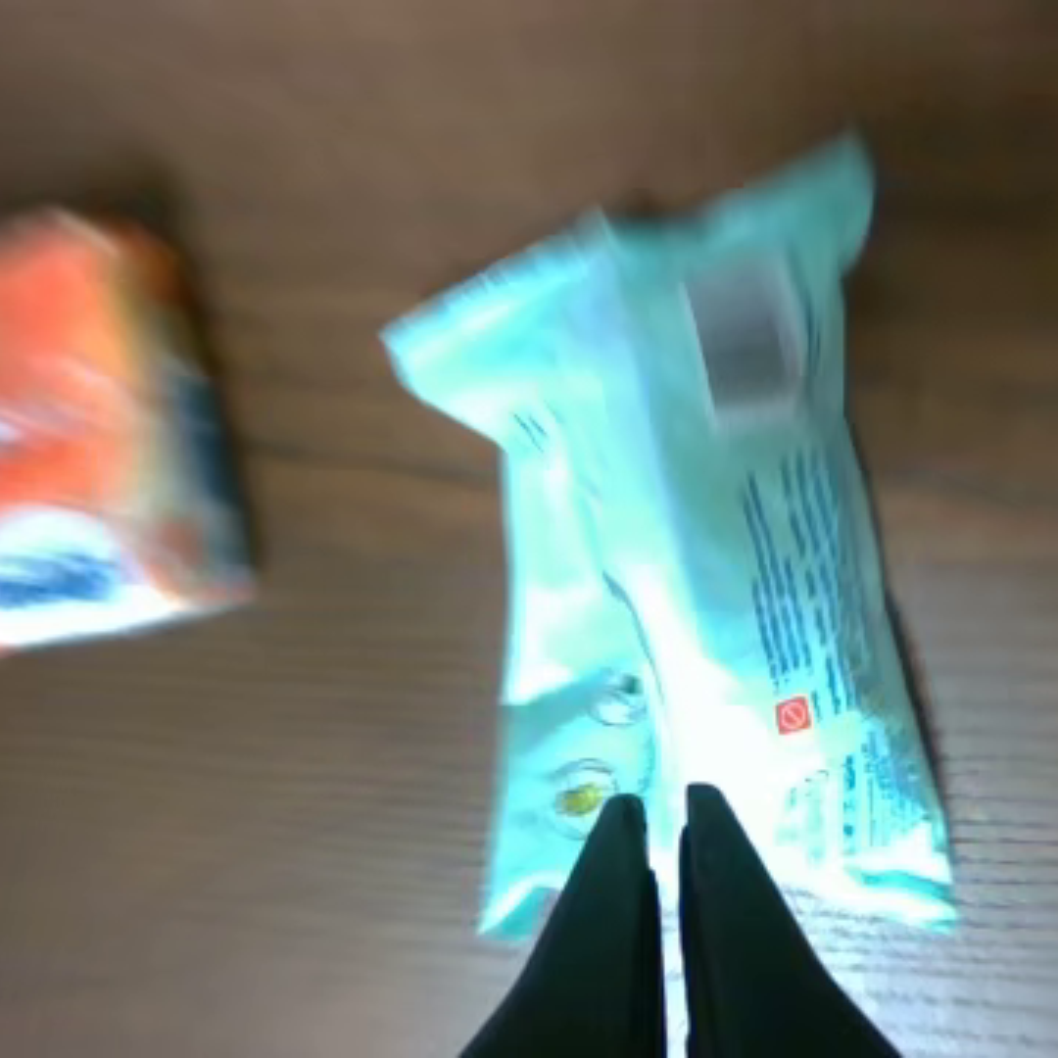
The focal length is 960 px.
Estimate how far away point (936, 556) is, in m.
0.166
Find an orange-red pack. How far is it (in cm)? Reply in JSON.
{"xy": [45, 412], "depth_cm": 16.4}
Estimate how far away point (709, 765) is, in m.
0.162
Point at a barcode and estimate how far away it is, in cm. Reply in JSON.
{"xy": [745, 307], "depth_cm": 15.7}
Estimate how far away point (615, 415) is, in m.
0.160
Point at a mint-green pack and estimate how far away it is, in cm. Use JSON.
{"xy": [633, 354], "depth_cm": 15.8}
